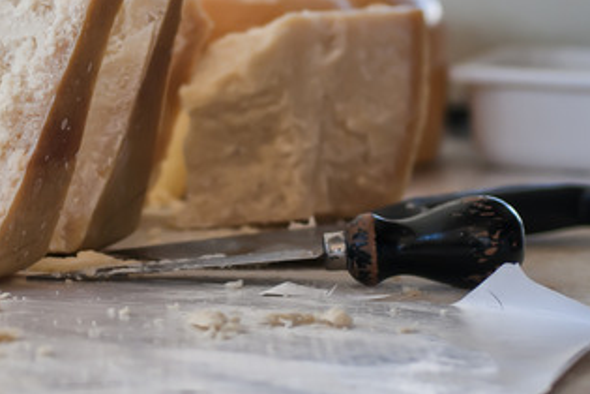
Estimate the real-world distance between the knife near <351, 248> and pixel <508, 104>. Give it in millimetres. 457 millimeters
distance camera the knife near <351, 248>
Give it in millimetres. 1162 millimeters
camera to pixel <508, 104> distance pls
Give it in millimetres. 1587 millimeters
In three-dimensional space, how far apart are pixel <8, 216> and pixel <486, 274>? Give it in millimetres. 227 millimeters
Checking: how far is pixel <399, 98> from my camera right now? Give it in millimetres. 1356 millimeters
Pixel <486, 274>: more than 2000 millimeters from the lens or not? Nope
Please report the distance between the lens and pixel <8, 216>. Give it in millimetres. 1132 millimeters
